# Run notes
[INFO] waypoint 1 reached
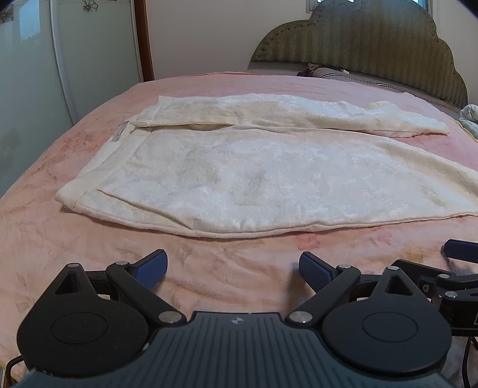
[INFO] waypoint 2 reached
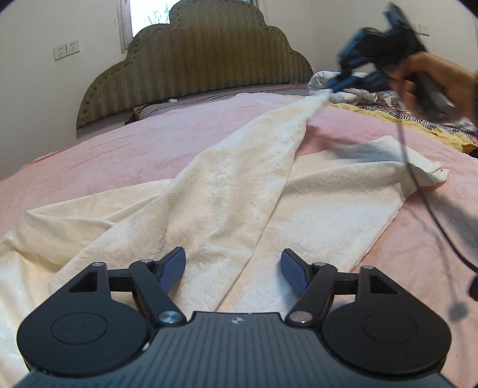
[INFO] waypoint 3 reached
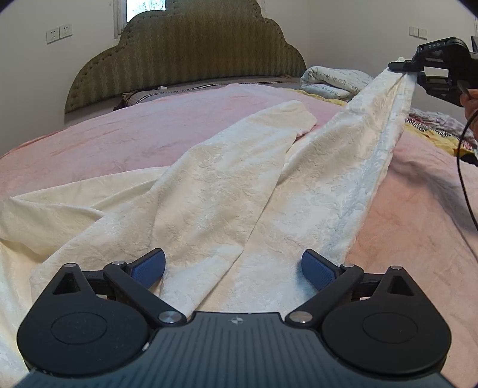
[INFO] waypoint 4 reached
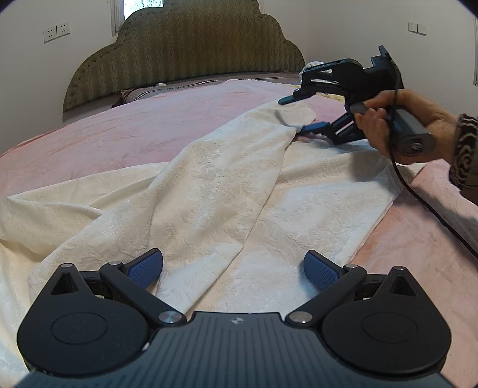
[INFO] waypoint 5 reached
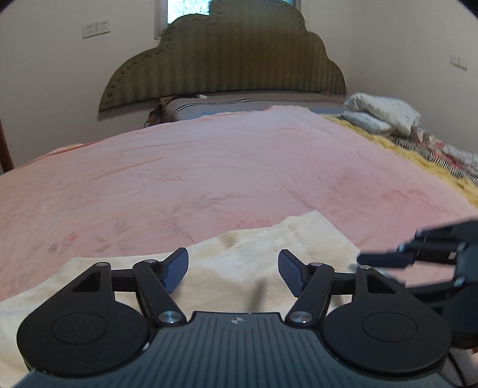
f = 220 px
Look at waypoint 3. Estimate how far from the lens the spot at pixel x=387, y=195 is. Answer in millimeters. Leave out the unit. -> 234
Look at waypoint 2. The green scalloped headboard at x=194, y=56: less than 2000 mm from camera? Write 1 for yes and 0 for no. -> 1
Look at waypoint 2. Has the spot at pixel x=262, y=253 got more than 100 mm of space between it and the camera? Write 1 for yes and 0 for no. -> 1
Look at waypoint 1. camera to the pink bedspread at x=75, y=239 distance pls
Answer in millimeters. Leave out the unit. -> 188
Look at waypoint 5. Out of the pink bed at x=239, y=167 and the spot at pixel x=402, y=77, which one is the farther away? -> spot at pixel x=402, y=77
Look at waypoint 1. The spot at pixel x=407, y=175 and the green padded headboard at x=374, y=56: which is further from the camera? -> green padded headboard at x=374, y=56
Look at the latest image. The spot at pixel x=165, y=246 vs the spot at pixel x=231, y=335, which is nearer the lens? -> spot at pixel x=231, y=335
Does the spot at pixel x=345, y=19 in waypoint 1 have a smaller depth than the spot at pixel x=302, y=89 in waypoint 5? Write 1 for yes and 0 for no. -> 1
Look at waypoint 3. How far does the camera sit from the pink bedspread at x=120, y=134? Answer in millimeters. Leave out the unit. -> 389
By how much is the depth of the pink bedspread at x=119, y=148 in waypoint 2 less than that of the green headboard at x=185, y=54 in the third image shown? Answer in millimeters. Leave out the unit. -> 887
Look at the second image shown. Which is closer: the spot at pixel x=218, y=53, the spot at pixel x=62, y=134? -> spot at pixel x=62, y=134
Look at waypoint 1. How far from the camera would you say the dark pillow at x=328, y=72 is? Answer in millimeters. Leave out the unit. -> 1172
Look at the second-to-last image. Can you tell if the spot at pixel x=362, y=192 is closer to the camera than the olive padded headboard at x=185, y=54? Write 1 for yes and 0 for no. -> 1
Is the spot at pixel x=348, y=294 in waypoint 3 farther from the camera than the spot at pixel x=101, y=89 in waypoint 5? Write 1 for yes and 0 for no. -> 0
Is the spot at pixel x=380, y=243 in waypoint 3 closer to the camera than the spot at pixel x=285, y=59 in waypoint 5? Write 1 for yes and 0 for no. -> 1
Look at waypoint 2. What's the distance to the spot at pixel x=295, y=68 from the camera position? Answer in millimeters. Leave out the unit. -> 1851
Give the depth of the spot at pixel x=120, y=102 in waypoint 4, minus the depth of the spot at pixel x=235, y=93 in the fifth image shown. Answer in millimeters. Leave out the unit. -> -377
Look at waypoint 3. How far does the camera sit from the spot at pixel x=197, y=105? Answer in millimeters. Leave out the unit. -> 515
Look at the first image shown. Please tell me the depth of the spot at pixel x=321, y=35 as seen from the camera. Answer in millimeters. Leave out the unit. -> 1192
